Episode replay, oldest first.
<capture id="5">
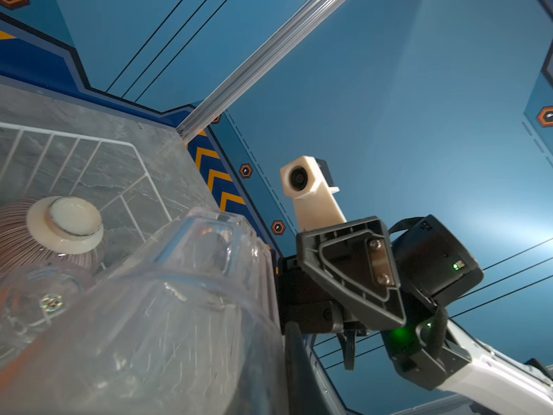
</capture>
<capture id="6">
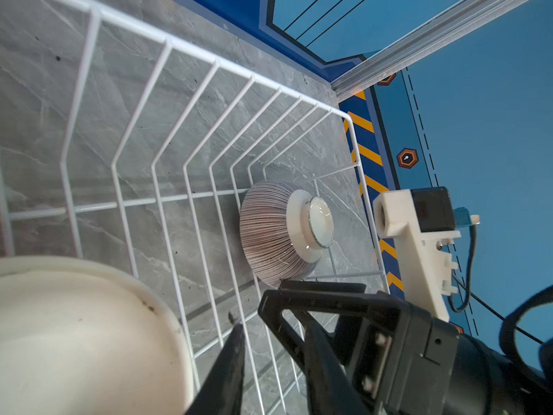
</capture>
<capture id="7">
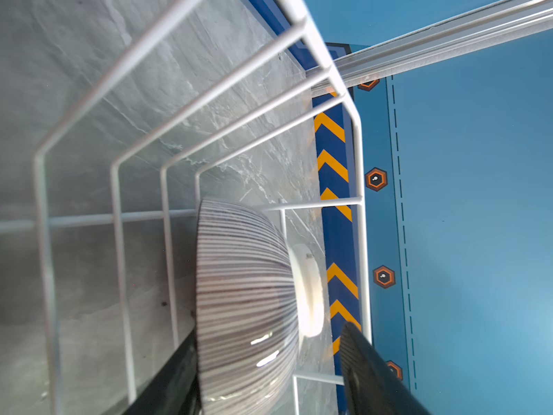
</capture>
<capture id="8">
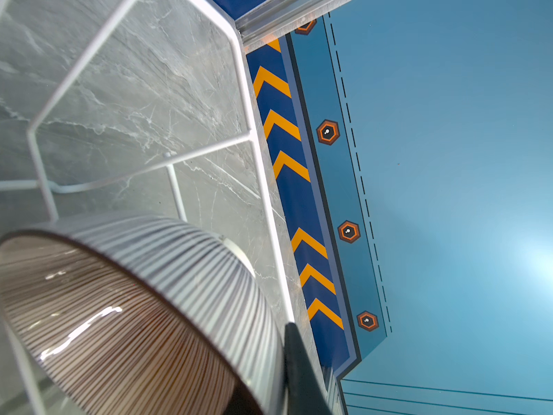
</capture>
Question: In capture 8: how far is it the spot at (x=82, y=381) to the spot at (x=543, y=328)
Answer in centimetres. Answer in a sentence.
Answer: The distance of the spot at (x=82, y=381) from the spot at (x=543, y=328) is about 65.1 centimeters.

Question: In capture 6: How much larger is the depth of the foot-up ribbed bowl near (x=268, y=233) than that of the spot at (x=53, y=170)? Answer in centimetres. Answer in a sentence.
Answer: The extra depth of the foot-up ribbed bowl near (x=268, y=233) over the spot at (x=53, y=170) is 6.1 centimeters.

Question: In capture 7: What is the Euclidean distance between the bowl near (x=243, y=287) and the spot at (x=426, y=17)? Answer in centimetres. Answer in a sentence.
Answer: The real-world distance between the bowl near (x=243, y=287) and the spot at (x=426, y=17) is approximately 50.2 centimeters.

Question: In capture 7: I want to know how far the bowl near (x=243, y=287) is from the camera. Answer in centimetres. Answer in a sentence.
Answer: The z-distance from the camera to the bowl near (x=243, y=287) is 8.7 centimeters.

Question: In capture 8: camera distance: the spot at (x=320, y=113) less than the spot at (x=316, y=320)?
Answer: Yes

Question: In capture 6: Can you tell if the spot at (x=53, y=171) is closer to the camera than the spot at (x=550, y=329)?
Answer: Yes

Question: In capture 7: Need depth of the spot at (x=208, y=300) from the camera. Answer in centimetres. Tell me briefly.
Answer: The spot at (x=208, y=300) sits 7.9 centimeters from the camera.

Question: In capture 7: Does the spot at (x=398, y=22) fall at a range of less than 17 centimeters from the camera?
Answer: No

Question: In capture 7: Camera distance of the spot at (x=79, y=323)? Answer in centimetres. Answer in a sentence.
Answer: Along the camera's viewing axis, the spot at (x=79, y=323) is 11.0 centimeters out.

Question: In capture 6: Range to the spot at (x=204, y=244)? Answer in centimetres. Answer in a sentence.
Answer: Looking through the camera, the spot at (x=204, y=244) is about 22.1 centimeters away.

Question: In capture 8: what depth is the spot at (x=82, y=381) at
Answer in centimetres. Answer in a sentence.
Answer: The distance from the camera to the spot at (x=82, y=381) is 10.2 centimeters.

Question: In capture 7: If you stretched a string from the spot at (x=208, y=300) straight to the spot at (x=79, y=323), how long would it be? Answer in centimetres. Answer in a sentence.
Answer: The distance from the spot at (x=208, y=300) to the spot at (x=79, y=323) is 7.9 centimeters.

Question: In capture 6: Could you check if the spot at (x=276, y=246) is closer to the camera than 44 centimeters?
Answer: Yes

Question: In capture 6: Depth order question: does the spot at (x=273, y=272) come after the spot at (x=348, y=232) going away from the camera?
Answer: No

